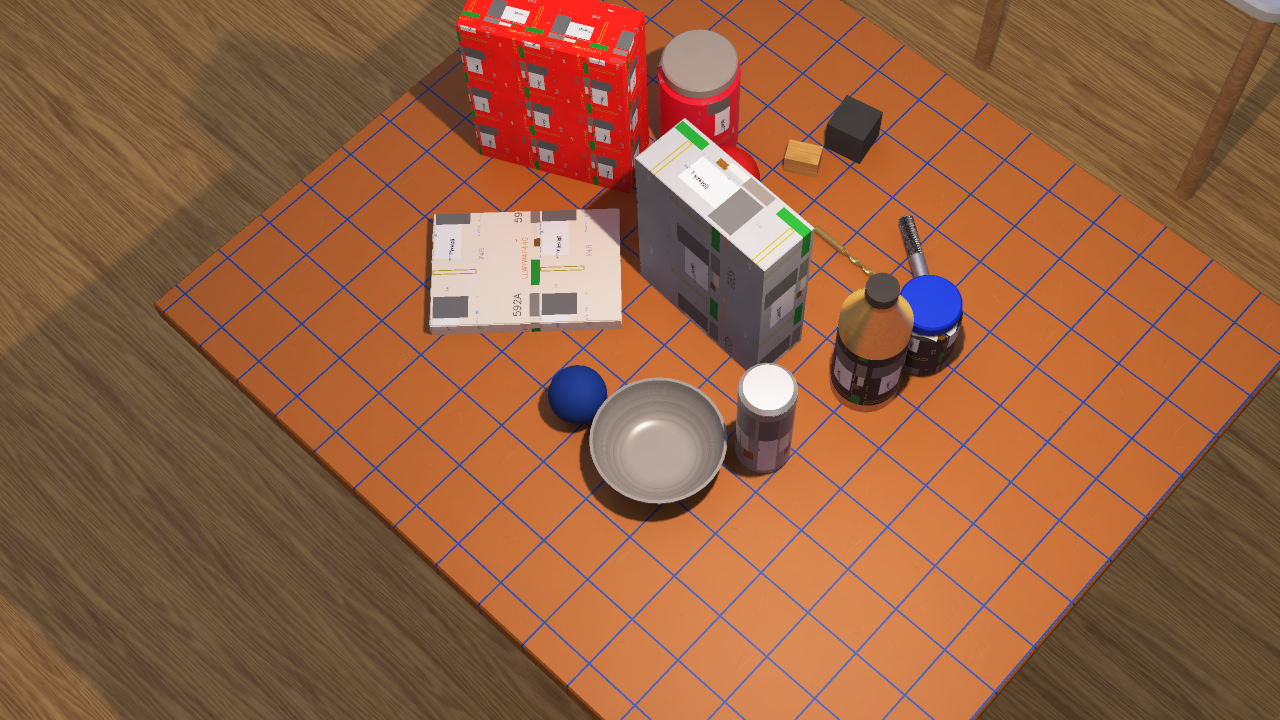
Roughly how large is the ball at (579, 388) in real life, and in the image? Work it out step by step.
Real span ≈ 5.6 cm
Opposite edges: (560, 418), (592, 369)
Span in the image = √((592 - 560)² + (418 - 369)²) = 59 px
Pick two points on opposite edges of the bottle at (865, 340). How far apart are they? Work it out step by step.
Real span ≈ 6.5 cm
Opposite edges: (836, 335), (907, 349)
Span in the image = √((907 - 836)² + (349 - 335)²) = 72 px
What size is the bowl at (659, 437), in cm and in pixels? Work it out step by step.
Real span ≈ 12.5 cm
Opposite edges: (611, 486), (704, 394)
Span in the image = √((704 - 611)² + (486 - 394)²) = 131 px
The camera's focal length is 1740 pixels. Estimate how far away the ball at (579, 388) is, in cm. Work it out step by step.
Distance = focal length × real span / span in the image = 1740 × 5.6 / 59 = 165.2 cm
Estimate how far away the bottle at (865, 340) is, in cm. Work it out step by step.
Distance = focal length × real span / span in the image = 1740 × 6.5 / 72 = 157.1 cm
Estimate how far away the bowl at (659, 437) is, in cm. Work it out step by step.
Distance = focal length × real span / span in the image = 1740 × 12.5 / 131 = 166.0 cm
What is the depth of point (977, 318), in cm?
171.7
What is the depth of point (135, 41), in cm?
284.2
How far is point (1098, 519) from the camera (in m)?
1.617
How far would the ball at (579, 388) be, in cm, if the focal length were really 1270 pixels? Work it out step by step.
Distance = focal length × real span / span in the image = 1270 × 5.6 / 59 = 120.5 cm
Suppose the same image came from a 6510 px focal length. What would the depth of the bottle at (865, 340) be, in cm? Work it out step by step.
Distance = focal length × real span / span in the image = 6510 × 6.5 / 72 = 587.7 cm
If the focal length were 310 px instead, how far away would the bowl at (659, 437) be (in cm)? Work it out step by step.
Distance = focal length × real span / span in the image = 310 × 12.5 / 131 = 29.6 cm
